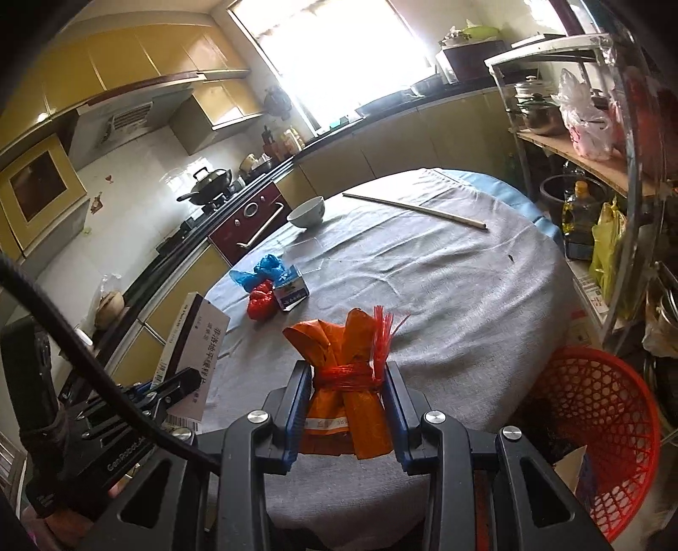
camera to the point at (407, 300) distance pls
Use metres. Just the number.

0.319

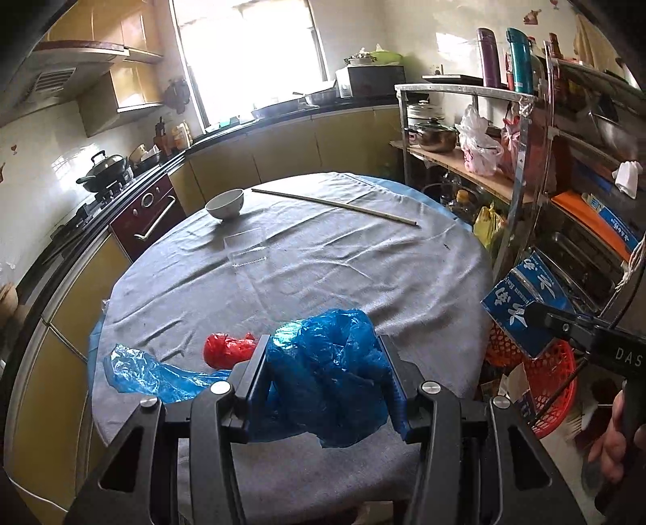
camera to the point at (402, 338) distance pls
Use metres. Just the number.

0.286

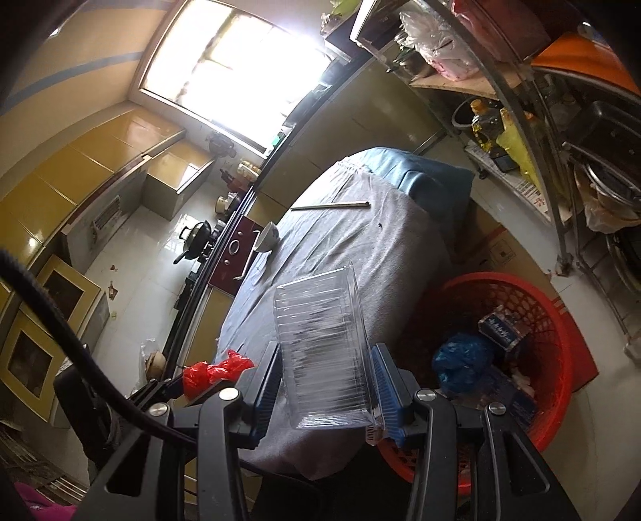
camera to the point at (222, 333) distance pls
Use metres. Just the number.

0.893

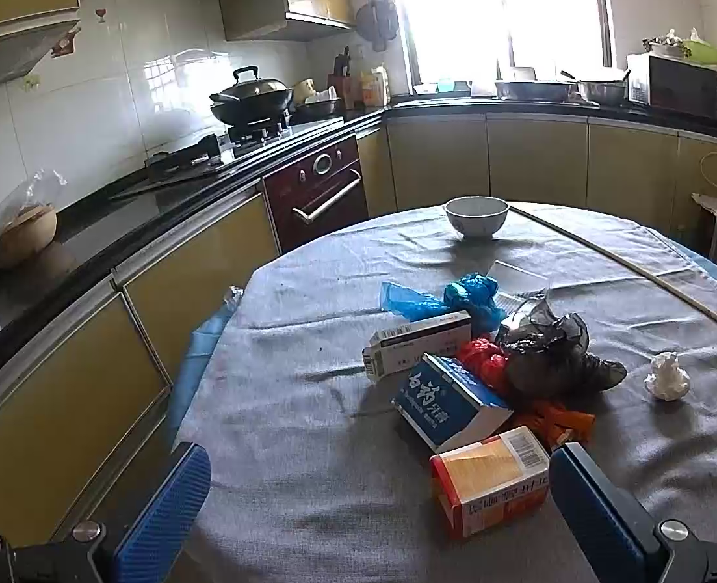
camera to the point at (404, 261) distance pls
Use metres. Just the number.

0.654

